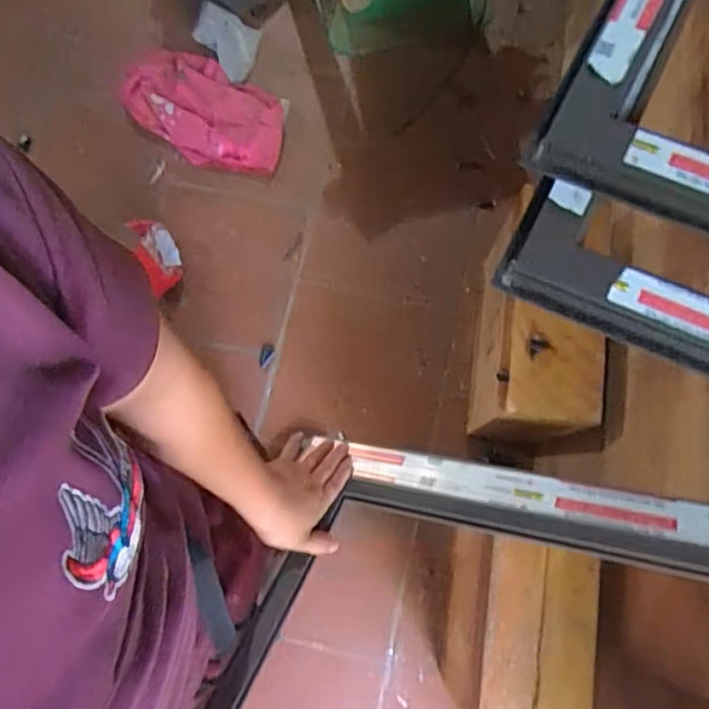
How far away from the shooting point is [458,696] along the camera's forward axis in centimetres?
111.9

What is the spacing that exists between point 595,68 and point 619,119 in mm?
66

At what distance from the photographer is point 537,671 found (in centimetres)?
90.9

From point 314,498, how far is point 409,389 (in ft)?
2.624

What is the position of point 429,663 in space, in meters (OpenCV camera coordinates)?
(0.158, 0.645, 1.285)

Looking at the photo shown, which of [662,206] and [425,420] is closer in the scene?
[662,206]

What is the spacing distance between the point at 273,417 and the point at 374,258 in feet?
1.492

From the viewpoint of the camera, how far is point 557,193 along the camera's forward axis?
0.689 m

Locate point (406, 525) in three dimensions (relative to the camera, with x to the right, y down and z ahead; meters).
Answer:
(0.107, 0.350, 1.259)

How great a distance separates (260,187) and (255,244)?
0.147 metres

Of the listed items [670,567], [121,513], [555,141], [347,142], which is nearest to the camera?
[121,513]

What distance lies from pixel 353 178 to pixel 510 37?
0.689 metres

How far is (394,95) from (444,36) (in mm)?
185

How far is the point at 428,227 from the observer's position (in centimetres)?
147.8

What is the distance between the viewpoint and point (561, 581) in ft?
3.037

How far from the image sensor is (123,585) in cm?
28.6

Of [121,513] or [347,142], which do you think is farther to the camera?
[347,142]

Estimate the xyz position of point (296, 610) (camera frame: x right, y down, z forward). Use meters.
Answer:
(-0.121, 0.538, 1.292)

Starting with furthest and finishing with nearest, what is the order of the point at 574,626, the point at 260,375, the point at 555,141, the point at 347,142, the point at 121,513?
1. the point at 347,142
2. the point at 260,375
3. the point at 574,626
4. the point at 555,141
5. the point at 121,513

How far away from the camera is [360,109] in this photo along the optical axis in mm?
1616

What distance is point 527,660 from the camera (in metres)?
0.916

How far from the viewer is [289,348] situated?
1502 millimetres
